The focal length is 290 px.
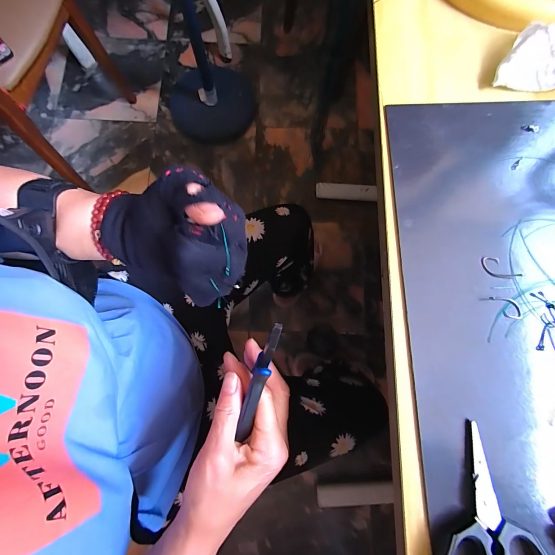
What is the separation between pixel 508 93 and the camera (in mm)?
227

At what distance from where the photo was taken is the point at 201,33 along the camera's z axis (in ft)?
4.106

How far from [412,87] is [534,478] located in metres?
0.279

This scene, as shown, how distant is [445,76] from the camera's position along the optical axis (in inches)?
9.07

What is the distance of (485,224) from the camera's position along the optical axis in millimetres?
204

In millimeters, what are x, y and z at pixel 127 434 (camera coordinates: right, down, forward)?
(-156, 164, 302)

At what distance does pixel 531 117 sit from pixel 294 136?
1.032m

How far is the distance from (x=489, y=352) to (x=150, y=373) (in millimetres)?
325

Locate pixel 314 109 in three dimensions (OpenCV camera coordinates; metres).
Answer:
(0.146, -0.661, 1.140)

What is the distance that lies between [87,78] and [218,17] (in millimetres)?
589

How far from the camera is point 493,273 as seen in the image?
0.198m

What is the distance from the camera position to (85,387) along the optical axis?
0.248 metres

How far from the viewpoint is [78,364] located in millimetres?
238

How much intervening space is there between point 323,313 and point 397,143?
836 mm

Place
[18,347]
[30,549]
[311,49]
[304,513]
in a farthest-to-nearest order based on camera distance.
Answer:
[311,49]
[304,513]
[18,347]
[30,549]

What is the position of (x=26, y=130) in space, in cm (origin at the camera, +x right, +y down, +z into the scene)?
(-64.6, -37.8, 74.4)

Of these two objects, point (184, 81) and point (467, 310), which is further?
point (184, 81)

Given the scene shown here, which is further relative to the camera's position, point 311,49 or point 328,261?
point 311,49

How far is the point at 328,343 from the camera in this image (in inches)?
36.55

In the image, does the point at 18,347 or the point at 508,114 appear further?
the point at 508,114

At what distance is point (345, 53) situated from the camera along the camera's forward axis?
1101 mm

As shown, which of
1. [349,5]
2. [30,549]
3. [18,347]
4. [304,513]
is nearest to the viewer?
[30,549]

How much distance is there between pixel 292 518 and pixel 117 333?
0.896 meters
